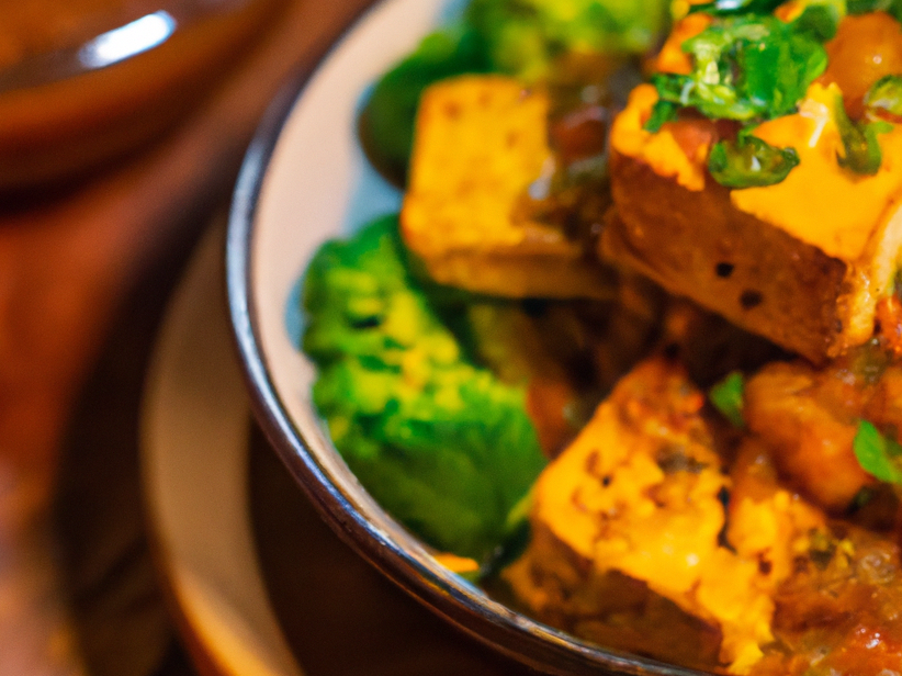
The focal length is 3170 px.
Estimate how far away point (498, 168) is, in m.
0.433
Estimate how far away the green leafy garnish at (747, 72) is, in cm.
40.2
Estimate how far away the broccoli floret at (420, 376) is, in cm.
42.4
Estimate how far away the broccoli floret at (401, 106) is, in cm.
45.2
